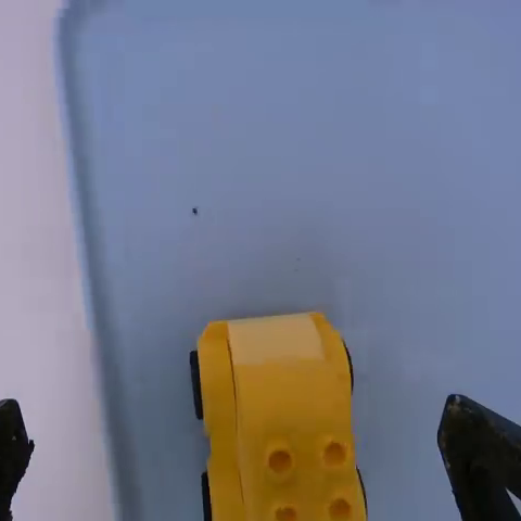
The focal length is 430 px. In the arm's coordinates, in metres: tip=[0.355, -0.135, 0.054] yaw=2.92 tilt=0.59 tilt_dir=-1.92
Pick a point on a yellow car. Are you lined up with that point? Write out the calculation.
Yellow car: pixel (288, 417)
Where the gripper would land: (223, 392)
Gap right in the picture: about 0.018 m
Gap up in the picture: about -0.006 m
Picture right, in the arm's axes = (cos(yaw), sin(yaw)) = (cos(2.92), sin(2.92)) = (-0.976, 0.220)
Picture up, in the arm's axes = (-sin(yaw), cos(yaw)) = (-0.220, -0.976)
Move = gap right * picture right + gap up * picture up = 0.018 * (-0.976, 0.220) + (-0.006) * (-0.220, -0.976) = (-0.016, 0.010) m
Goal = tip + move = (0.355, -0.135) + (-0.016, 0.010) = (0.339, -0.125) m
Length of the move = sqrt((-0.016)^2 + 0.010^2) = 0.019 m
Lined up (within 0.02 m)? 0.019 < 0.02, so yes
